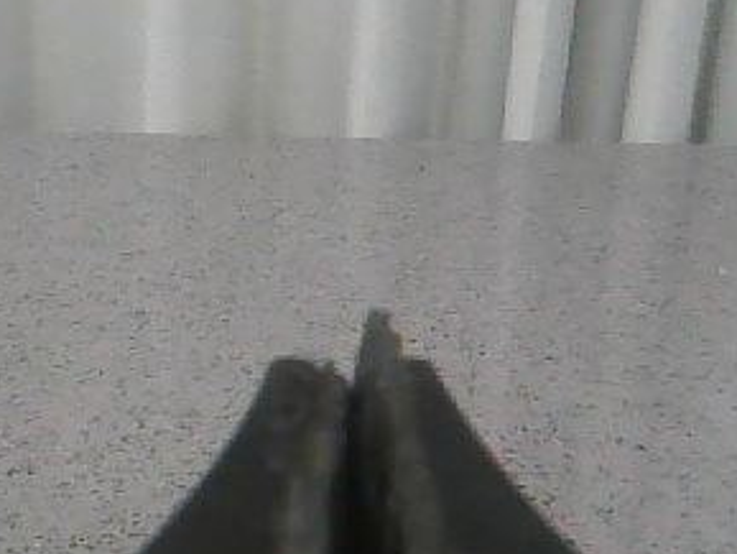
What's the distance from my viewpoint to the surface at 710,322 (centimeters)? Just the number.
60.1

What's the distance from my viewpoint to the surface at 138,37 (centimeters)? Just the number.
77.8

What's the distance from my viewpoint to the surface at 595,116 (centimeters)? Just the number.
85.4

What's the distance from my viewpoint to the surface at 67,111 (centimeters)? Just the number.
80.2

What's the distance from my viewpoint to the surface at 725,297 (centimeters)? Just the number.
62.8

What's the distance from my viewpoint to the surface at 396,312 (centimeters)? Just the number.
59.2

